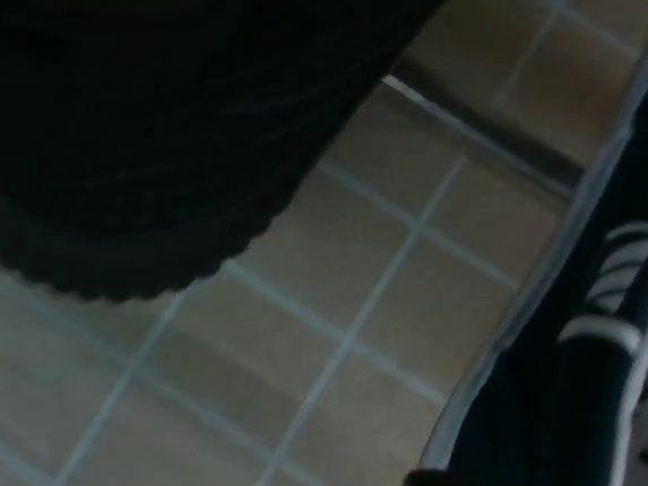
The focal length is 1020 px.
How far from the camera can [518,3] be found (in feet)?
1.093

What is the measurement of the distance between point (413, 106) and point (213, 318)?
8.9 cm

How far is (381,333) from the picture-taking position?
302 millimetres

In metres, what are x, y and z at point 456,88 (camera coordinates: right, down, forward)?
(0.039, -0.046, 0.323)

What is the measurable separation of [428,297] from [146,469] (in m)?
0.096

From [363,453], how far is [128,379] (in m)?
0.070

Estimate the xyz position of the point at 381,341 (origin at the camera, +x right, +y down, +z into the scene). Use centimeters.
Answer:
(1.7, 2.9, 30.1)

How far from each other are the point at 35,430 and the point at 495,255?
14.4 centimetres

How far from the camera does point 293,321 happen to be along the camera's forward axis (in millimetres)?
298

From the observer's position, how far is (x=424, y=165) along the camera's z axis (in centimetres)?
31.7

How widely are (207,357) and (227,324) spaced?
0.45 inches

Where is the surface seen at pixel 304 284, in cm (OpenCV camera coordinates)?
(-0.6, 1.2, 30.1)

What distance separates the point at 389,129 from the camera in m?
0.317

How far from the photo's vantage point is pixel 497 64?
0.327 meters

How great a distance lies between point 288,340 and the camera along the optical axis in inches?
11.69

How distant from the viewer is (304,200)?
1.009 feet

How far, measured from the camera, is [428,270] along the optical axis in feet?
1.014

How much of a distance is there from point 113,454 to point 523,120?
6.23 inches
